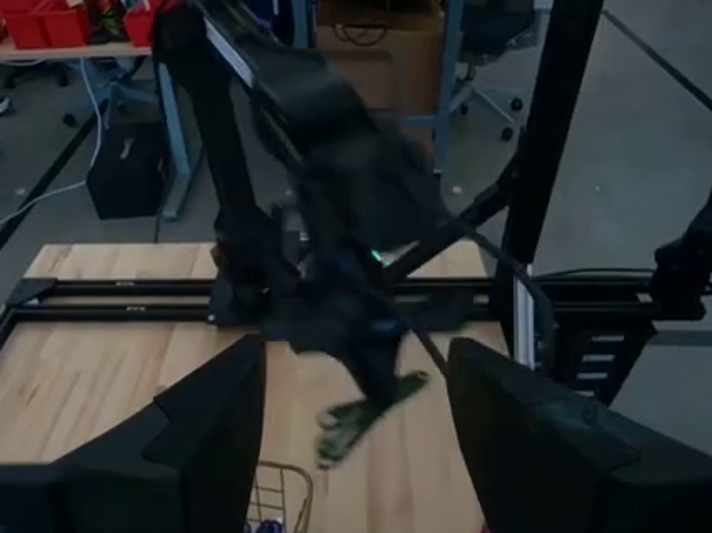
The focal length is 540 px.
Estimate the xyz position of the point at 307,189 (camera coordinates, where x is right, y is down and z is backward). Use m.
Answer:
(-0.036, -0.056, -0.392)

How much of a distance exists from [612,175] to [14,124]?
11.923 ft

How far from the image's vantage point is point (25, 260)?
2323 millimetres

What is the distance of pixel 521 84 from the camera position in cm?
362.1

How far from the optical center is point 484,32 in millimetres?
2977

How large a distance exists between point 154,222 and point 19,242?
2.089 ft

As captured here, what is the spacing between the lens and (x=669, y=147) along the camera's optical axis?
3.10m

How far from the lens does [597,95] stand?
11.829 ft

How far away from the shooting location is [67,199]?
2709mm

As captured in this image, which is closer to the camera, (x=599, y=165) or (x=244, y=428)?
(x=244, y=428)

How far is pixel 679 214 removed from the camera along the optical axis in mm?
2612

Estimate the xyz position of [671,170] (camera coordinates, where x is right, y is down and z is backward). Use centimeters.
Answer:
(162.7, -49.7, -291.0)

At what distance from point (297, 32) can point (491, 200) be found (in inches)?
70.53

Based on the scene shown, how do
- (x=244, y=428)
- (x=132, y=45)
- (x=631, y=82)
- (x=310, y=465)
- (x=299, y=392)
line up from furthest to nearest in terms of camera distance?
(x=631, y=82)
(x=132, y=45)
(x=299, y=392)
(x=310, y=465)
(x=244, y=428)

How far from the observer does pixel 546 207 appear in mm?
676

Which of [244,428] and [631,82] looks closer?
[244,428]

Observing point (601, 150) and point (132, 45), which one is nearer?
point (132, 45)

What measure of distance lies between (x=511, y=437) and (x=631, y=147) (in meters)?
3.42

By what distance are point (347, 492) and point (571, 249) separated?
2039mm

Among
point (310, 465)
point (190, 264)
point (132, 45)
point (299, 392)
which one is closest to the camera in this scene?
point (310, 465)

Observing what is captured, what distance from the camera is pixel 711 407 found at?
70.64 inches

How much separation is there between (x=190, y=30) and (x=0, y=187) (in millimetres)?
2894

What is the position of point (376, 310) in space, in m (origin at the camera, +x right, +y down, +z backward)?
(0.014, 0.034, -0.414)
